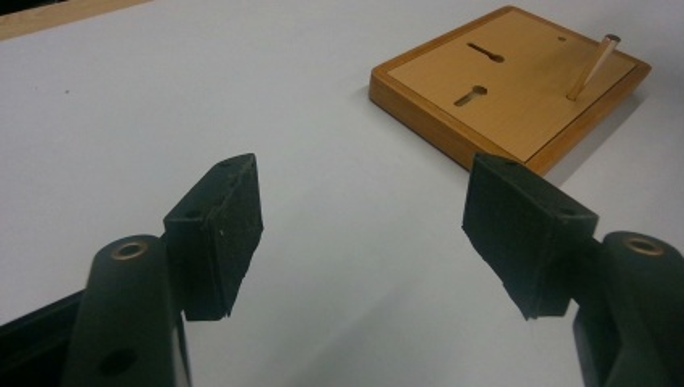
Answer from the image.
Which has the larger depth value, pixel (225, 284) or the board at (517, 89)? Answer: The board at (517, 89)
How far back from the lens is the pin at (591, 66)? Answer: 0.218 m
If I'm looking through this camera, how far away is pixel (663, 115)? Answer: 0.250 m
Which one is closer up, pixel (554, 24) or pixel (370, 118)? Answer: Pixel (370, 118)
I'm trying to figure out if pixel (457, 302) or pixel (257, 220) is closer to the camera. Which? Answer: Pixel (257, 220)
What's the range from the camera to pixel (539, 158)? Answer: 0.192 m
